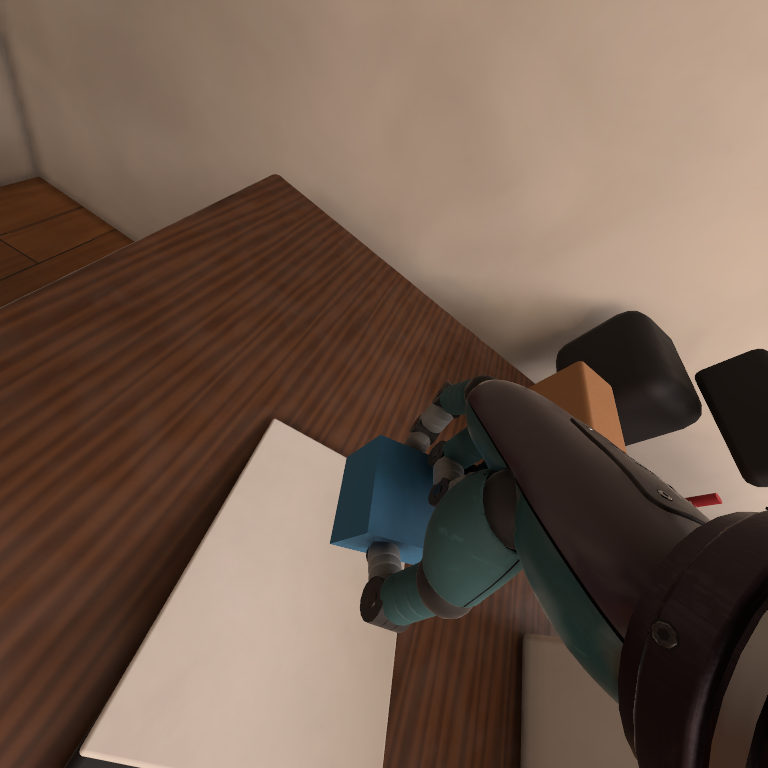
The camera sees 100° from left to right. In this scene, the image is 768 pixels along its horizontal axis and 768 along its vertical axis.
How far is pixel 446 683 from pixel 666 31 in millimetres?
1045

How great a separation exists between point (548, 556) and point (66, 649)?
1.184ft

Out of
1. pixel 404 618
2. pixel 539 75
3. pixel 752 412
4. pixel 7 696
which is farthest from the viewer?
pixel 539 75

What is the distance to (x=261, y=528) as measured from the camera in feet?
1.047

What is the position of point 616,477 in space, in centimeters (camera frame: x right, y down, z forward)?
(5.5, 2.2, 7.6)

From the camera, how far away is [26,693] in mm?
224

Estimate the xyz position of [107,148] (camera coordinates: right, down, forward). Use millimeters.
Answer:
(-877, -747, 1022)

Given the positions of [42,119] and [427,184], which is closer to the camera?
[427,184]

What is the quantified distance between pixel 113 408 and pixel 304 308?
0.939 ft

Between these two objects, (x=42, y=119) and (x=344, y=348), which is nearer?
(x=344, y=348)

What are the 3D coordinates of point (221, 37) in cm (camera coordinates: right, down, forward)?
(-37.3, -79.5, 73.9)

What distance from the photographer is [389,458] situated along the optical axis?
170mm

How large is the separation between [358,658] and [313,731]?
60 mm

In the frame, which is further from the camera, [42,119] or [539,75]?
[42,119]

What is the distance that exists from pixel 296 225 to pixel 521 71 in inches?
21.11

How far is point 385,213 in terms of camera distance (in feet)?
2.946

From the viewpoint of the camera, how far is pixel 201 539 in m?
0.315

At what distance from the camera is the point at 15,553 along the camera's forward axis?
25.0 centimetres

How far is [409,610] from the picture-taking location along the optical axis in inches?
4.69

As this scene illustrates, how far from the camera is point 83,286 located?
1.193 ft

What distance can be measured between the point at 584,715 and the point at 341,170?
110.6 cm

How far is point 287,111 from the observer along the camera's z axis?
80.0cm

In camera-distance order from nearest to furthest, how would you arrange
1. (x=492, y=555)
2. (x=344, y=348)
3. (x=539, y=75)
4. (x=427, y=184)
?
(x=492, y=555)
(x=344, y=348)
(x=539, y=75)
(x=427, y=184)
